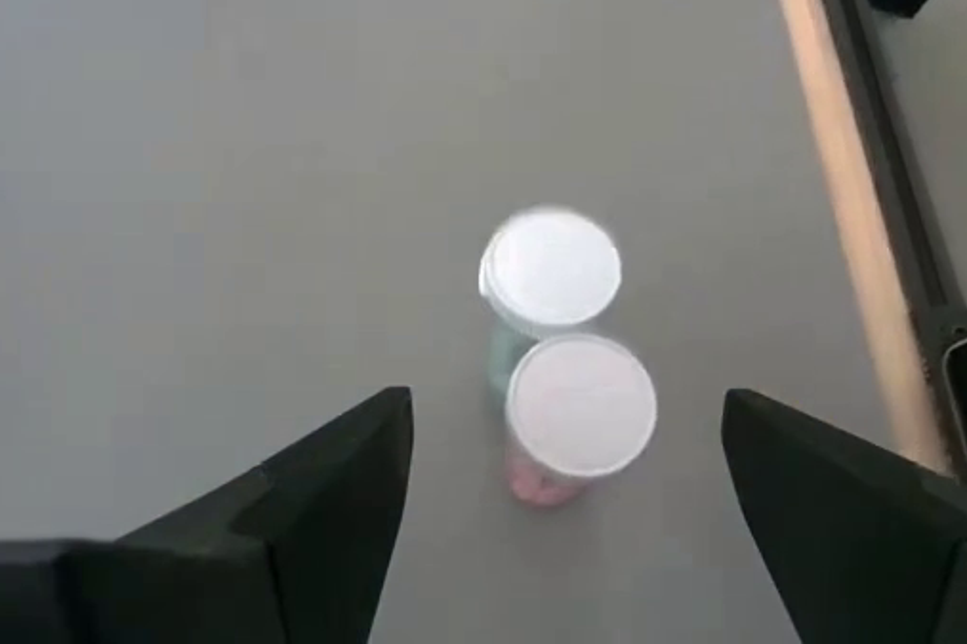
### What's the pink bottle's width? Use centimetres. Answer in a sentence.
The breadth of the pink bottle is about 2.5 centimeters.

